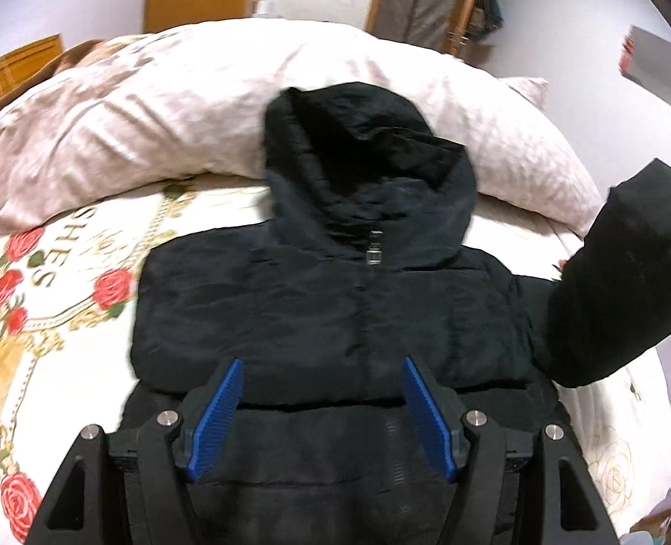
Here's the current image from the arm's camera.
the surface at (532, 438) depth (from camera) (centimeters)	6.4
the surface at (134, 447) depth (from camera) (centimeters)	5.7
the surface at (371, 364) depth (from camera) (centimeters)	23.4
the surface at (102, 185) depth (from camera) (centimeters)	35.1
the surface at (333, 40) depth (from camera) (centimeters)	42.6
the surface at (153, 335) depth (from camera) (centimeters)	20.5
